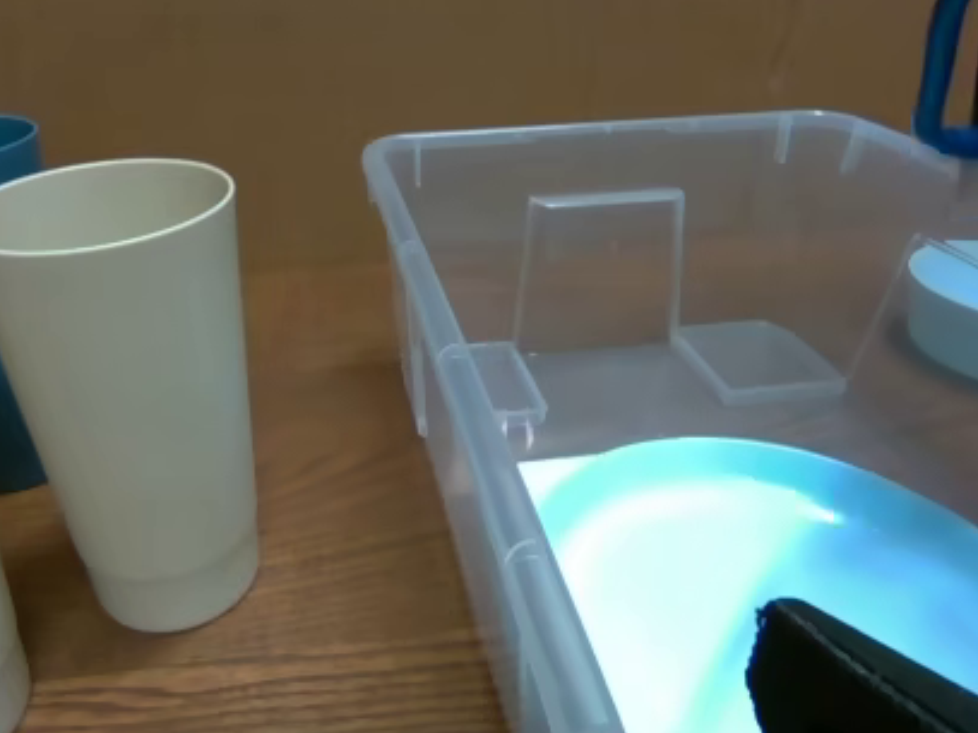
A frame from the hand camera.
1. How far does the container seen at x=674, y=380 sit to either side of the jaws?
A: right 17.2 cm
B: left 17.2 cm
A
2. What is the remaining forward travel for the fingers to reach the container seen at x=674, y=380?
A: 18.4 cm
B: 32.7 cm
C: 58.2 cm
B
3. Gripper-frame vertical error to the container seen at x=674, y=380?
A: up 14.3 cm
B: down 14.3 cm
B
